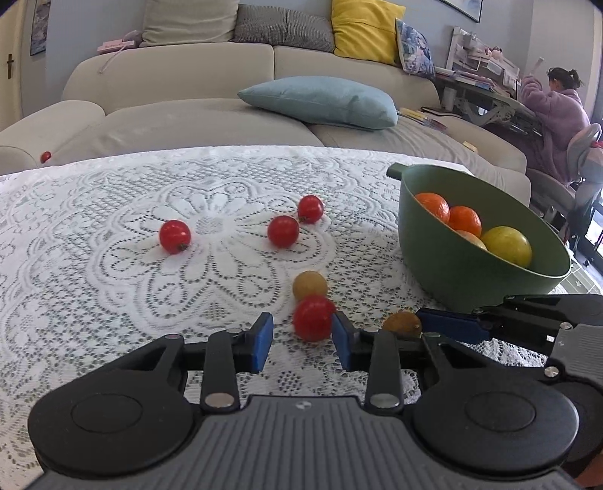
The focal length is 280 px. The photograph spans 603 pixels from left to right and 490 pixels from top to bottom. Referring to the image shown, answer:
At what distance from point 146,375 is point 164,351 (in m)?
0.019

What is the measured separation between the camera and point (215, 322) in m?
0.188

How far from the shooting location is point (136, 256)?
0.750ft

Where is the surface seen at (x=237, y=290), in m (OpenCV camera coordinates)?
(-0.052, 0.031, 0.217)

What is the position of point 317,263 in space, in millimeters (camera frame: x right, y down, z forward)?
(13, 11, 256)

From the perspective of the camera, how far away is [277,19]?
97.3cm

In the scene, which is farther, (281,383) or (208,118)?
(208,118)

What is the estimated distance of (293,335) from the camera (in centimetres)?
19.1

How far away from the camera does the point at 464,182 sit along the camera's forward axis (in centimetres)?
30.0

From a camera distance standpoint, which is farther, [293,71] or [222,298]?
[293,71]

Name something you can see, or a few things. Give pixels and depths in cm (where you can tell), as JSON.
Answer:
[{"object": "yellow-brown fruit", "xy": [310, 285], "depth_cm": 20.4}, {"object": "red tomato", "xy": [314, 317], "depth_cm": 17.8}, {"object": "beige sofa", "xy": [189, 75], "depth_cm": 93.8}, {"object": "person", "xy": [558, 113]}, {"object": "white lace tablecloth", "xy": [94, 264]}, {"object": "bowl", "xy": [452, 279], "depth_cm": 19.2}]

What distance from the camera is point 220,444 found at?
0.044m

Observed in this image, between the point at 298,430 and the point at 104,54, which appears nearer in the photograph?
the point at 298,430

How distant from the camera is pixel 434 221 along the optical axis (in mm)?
185

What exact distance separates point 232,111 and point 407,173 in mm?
619

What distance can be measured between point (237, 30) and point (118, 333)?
1348 mm

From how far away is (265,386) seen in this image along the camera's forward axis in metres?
0.156

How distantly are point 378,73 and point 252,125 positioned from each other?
963mm
